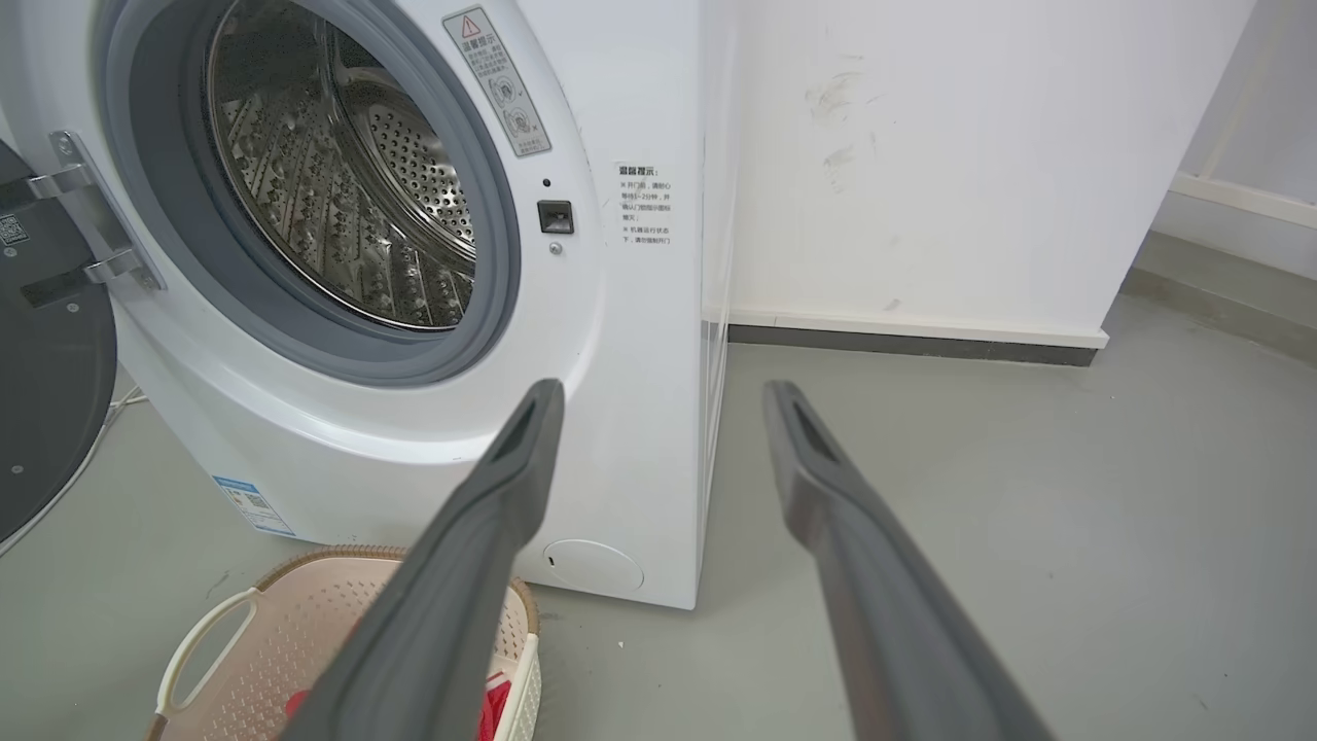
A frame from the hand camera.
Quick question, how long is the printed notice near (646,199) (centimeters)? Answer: I'd guess 4.7 cm.
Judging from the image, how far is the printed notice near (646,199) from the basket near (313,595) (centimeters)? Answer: About 54.6 cm, straight-line.
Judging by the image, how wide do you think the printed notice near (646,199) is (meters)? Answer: Best guess: 0.032 m.
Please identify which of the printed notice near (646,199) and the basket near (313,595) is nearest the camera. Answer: The printed notice is closest.
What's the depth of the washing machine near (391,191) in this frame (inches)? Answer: That's 30.4 in.
